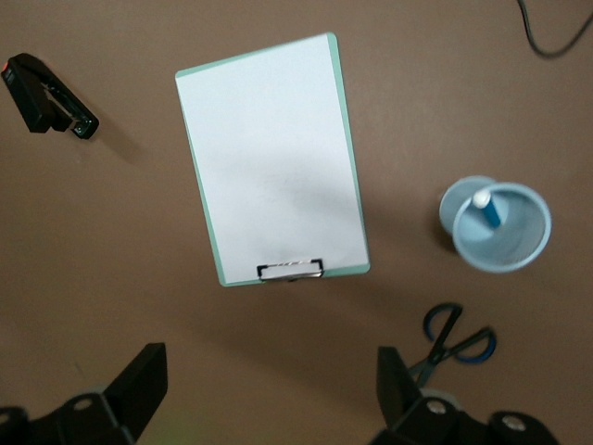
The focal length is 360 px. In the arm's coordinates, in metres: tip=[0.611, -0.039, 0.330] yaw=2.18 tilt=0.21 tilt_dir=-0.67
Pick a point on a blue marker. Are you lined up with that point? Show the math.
Blue marker: at (483, 201)
Going straight down, the gripper lands at: (337, 225)
Offset right in the image ≈ 0.146 m
Offset up in the image ≈ 0.048 m
Image right, in the arm's axes = (cos(yaw), sin(yaw)) = (cos(2.18), sin(2.18)) = (-0.572, 0.820)
Image up, in the arm's axes = (-sin(yaw), cos(yaw)) = (-0.820, -0.572)
Move = offset right × image right + offset up × image up = 0.146 × (-0.572, 0.820) + 0.048 × (-0.820, -0.572) = (-0.123, 0.092) m
New position = tip + move = (0.611, -0.039) + (-0.123, 0.092) = (0.488, 0.053) m
Distance to move = √((-0.123)² + 0.092²) = 0.154 m
Lined up (within 0.02 m)? 0.154 ≥ 0.02, so no
